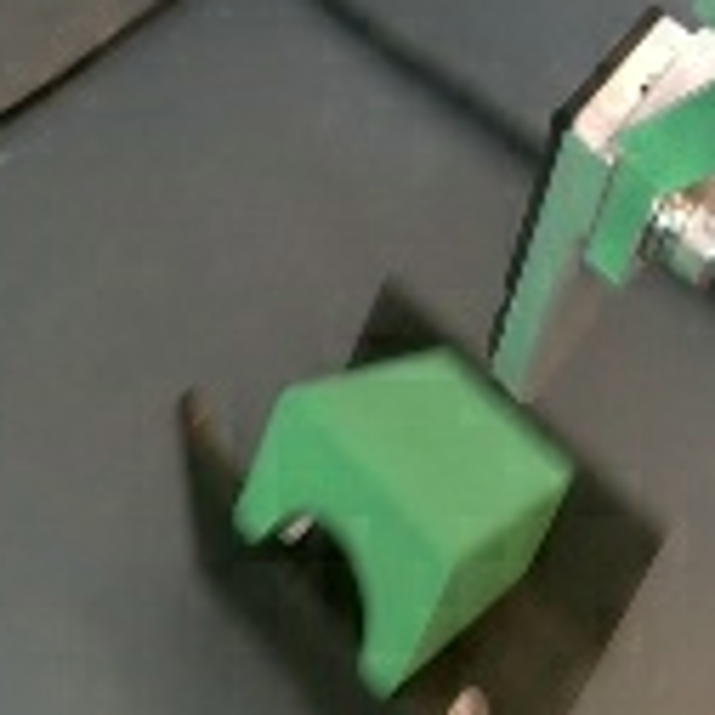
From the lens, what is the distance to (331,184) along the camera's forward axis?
16.69 inches

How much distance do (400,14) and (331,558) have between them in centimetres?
23.8

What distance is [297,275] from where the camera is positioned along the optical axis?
1.293 ft

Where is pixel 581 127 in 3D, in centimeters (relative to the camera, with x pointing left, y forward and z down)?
(-2.7, 10.8, -2.1)

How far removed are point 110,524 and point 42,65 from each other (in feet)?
0.66

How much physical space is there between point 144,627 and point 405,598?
11.9 centimetres

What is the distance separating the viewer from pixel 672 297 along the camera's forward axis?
15.90 inches

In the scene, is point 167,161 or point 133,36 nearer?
point 167,161

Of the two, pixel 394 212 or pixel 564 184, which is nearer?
pixel 564 184

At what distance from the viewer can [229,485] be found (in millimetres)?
268

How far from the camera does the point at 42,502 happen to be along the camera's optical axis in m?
0.33

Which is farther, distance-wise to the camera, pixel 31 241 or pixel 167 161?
pixel 167 161

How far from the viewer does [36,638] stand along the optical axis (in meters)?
0.30

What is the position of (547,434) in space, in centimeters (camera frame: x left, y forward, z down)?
(-6.5, 31.8, 1.9)

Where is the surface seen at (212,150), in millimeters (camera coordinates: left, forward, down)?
(71, 429, -76)

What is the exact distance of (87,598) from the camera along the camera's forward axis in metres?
0.31

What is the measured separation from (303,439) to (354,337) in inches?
5.44

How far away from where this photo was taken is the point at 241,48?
0.47 meters

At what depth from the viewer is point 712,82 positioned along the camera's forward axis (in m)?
0.10

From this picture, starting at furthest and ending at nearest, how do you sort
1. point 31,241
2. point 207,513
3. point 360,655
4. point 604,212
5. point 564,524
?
point 31,241
point 564,524
point 207,513
point 360,655
point 604,212

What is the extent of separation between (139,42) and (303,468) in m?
0.29

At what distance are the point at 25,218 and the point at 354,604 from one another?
208mm

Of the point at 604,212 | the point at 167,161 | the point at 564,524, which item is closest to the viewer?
the point at 604,212
